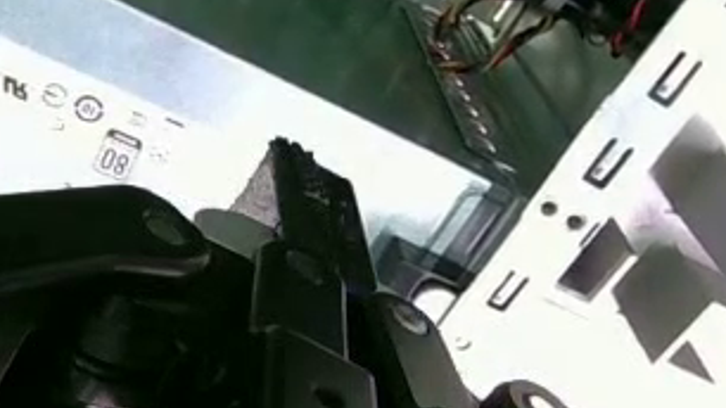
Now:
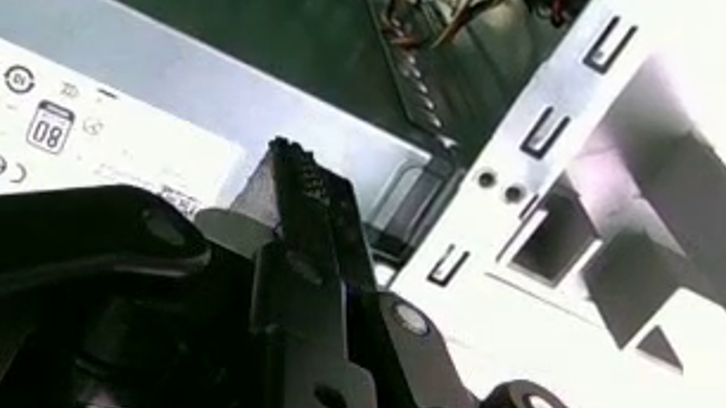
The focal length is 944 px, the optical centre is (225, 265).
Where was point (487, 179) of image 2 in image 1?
[549, 207]
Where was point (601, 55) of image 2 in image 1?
[666, 89]
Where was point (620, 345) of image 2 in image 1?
[652, 358]
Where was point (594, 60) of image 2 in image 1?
[658, 94]
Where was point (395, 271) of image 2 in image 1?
[455, 296]
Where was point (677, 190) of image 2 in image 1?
[707, 206]
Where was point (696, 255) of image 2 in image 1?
out of view
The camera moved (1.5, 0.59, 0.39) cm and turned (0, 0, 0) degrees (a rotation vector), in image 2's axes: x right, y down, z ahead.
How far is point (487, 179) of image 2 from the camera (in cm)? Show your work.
Match in image 1: (549, 207)
Lens distortion: small
Corrected for the turn = (549, 207) rotated by (0, 0, 0) degrees = (549, 207)
Parallax in x = 549 - 487 = 62 px
Pixels from centre = 549 - 225 = 324 px
Depth = (focal length * move right - pixels from centre * move ahead) / parallax = (944 * 1.5 - 324 * 0.39) / 62 = (1416 - 126.36) / 62 = 1289.64 / 62 = 20.8 cm
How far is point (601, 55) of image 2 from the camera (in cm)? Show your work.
Match in image 1: (666, 89)
Lens distortion: small
Corrected for the turn = (666, 89) rotated by (0, 0, 0) degrees = (666, 89)
Parallax in x = 666 - 601 = 65 px
Pixels from centre = 666 - 225 = 441 px
Depth = (focal length * move right - pixels from centre * move ahead) / parallax = (944 * 1.5 - 441 * 0.39) / 65 = (1416 - 171.99) / 65 = 1244.01 / 65 = 19.1 cm
